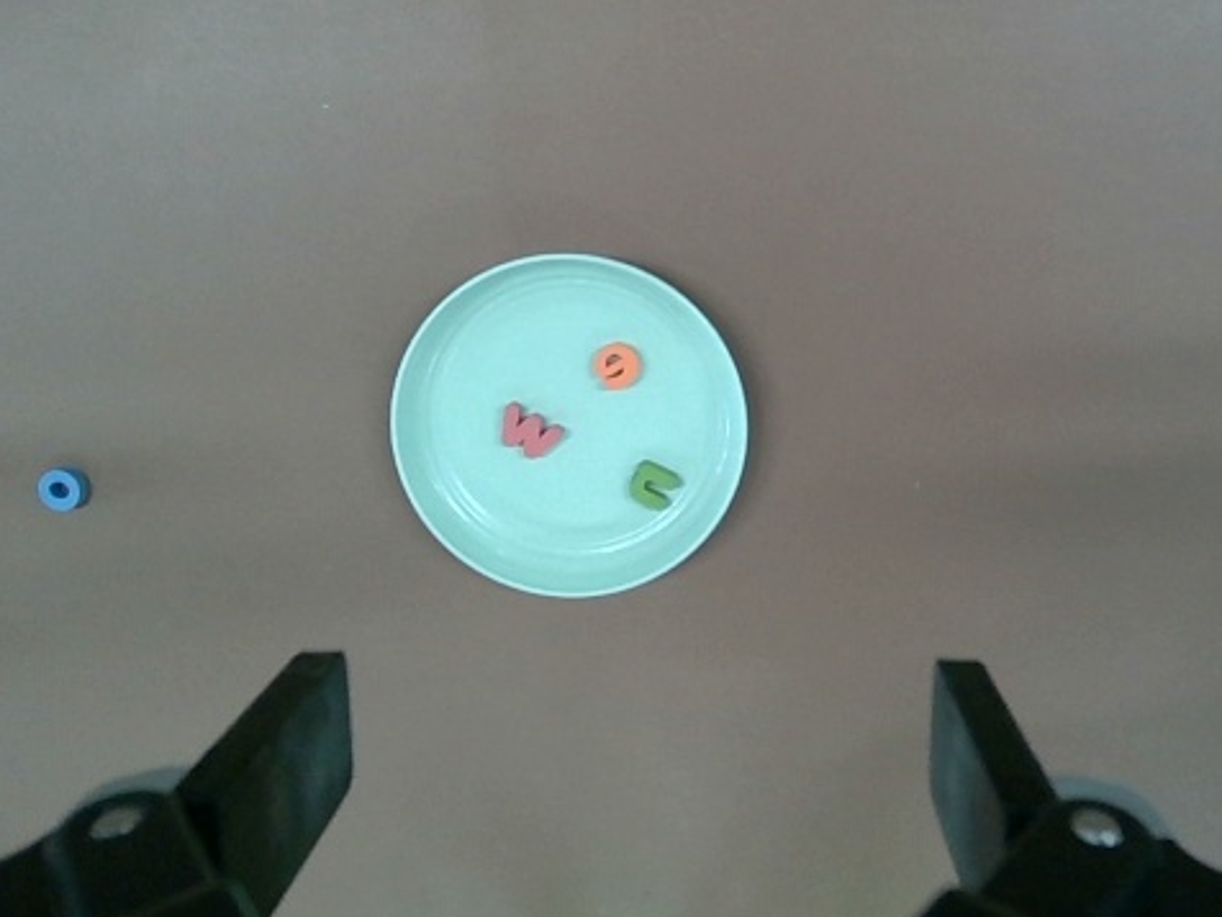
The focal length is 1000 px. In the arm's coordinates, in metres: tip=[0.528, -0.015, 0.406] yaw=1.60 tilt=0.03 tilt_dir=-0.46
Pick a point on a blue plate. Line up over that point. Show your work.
Blue plate: pixel (586, 509)
Going straight down, the gripper lands at: (699, 326)
Error right in the picture ≈ -0.068 m
Error up in the picture ≈ -0.111 m
Picture right, in the arm's axes = (cos(yaw), sin(yaw)) = (cos(1.60), sin(1.60)) = (-0.029, 1.000)
Picture up, in the arm's axes = (-sin(yaw), cos(yaw)) = (-1.000, -0.029)
Move = error right × picture right + error up × picture up = -0.068 × (-0.029, 1.000) + (-0.111) × (-1.000, -0.029) = (0.113, -0.065) m
Goal = tip + move = (0.528, -0.015) + (0.113, -0.065) = (0.641, -0.080) m
Distance to move = √(0.113² + (-0.065)²) = 0.130 m
Lined up before moving (within 0.02 m)? 0.130 ≥ 0.02, so no
